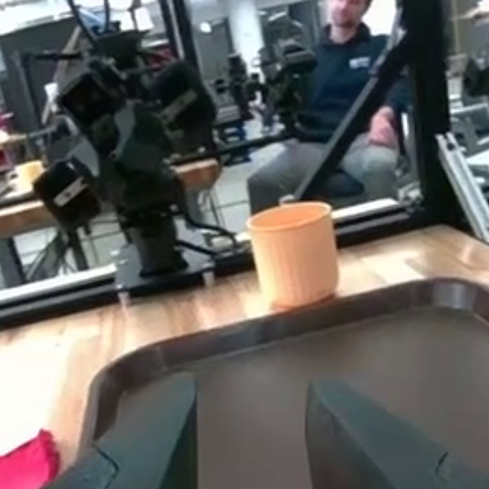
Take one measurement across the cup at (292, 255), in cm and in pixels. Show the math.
Physical span: about 8.0 cm
Opposite edges: (256, 262), (334, 247)
Span in the image = sqrt((334 - 256)^2 + (262 - 247)^2) = 79 px
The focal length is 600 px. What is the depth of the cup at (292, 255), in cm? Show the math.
Depth = focal length * physical span / span in the image = 600 * 8.0 / 79 = 60.8 cm
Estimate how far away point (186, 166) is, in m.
1.677
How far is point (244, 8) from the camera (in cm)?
420.5
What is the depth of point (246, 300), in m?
0.675
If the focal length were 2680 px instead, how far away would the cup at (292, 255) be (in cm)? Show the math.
Depth = focal length * physical span / span in the image = 2680 * 8.0 / 79 = 271.4 cm
